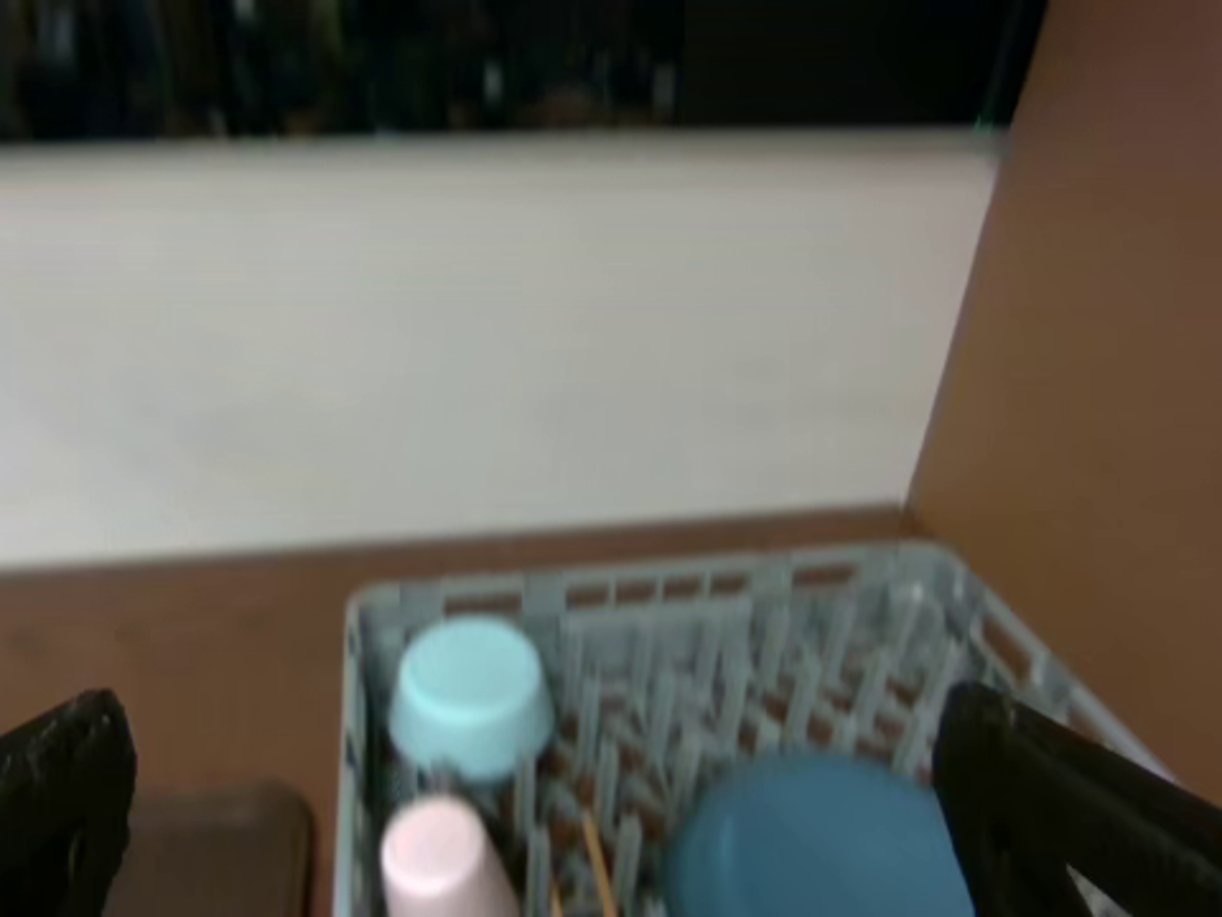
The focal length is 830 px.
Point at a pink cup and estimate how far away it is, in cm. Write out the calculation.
Pixel: (439, 862)
Edges: (380, 855), (495, 855)
Size in the image = 495 - 380 = 115 px
Actual size ≈ 6.1 cm
Depth = focal length · actual size / size in the image = 830 · 6.1 / 115 = 44.0 cm
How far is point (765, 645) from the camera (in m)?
0.690
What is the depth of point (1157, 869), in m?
0.064
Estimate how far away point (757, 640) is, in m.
0.699
